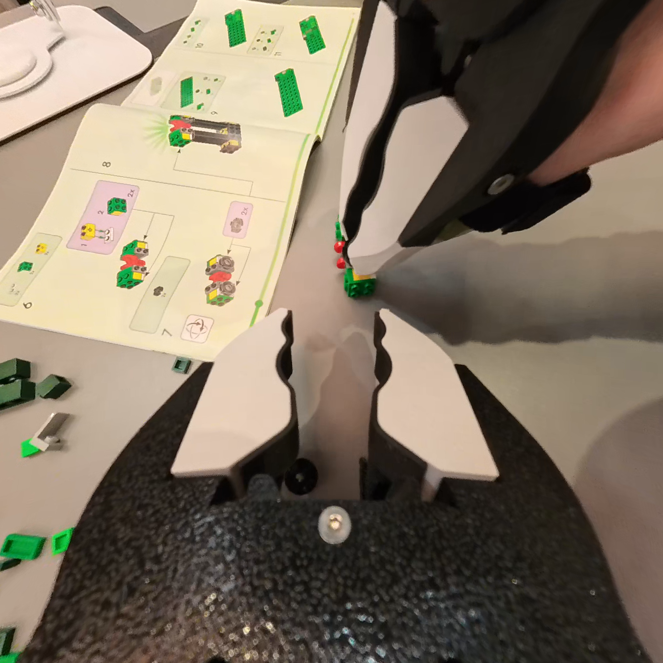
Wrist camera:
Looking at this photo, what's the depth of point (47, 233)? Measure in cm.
19.0 cm or so.
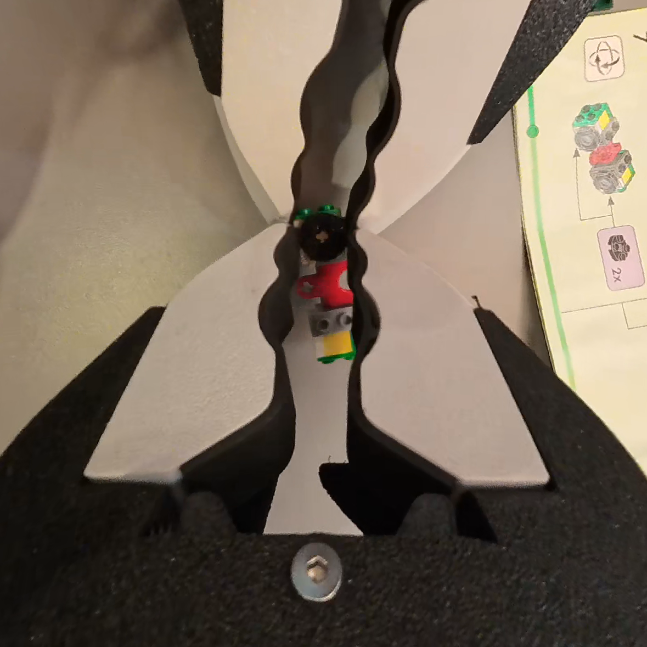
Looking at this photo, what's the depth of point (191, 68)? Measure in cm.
15.6 cm or so.
